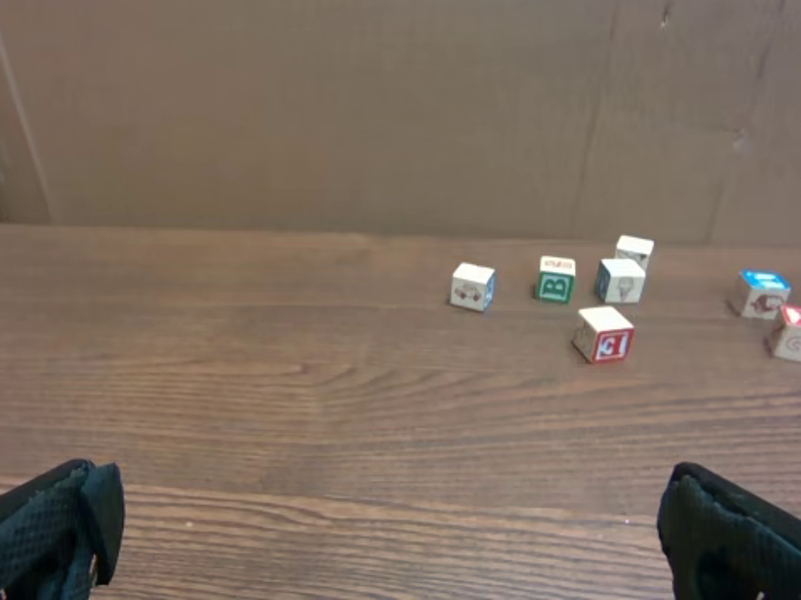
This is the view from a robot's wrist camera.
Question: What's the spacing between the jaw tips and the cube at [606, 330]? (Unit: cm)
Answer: roughly 34.5 cm

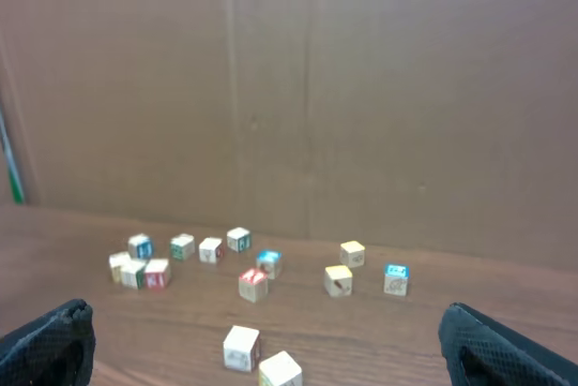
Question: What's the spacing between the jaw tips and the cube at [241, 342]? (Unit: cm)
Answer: roughly 29.6 cm

